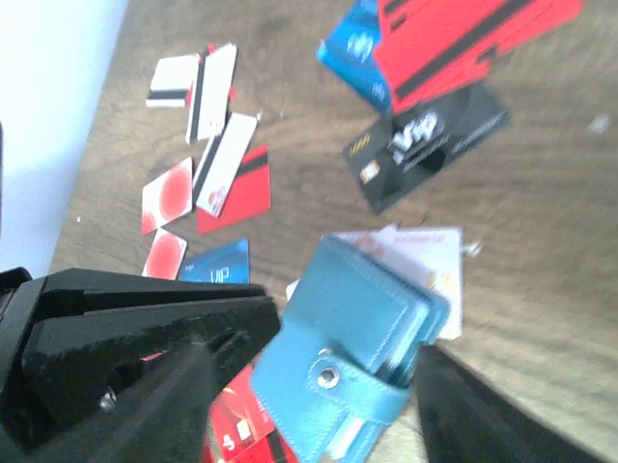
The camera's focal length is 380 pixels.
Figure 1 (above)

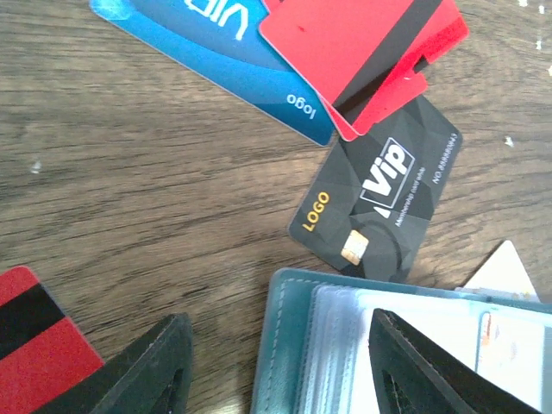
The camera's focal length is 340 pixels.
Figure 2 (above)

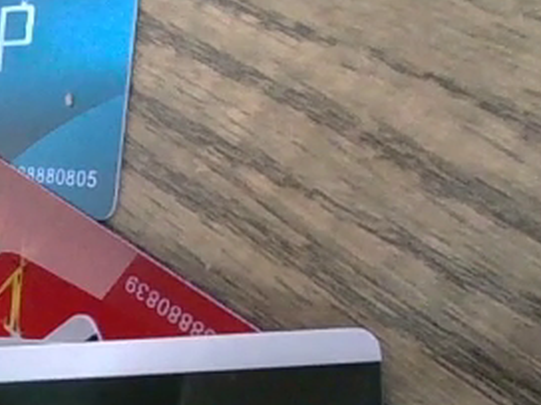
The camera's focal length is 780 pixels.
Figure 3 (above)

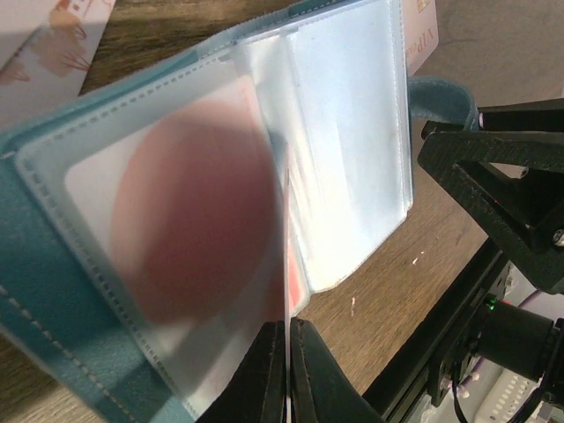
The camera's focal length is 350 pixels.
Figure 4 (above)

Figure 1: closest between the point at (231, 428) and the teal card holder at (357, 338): the teal card holder at (357, 338)
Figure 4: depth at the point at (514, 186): 15.2 cm
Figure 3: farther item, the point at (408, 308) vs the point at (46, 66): the point at (46, 66)
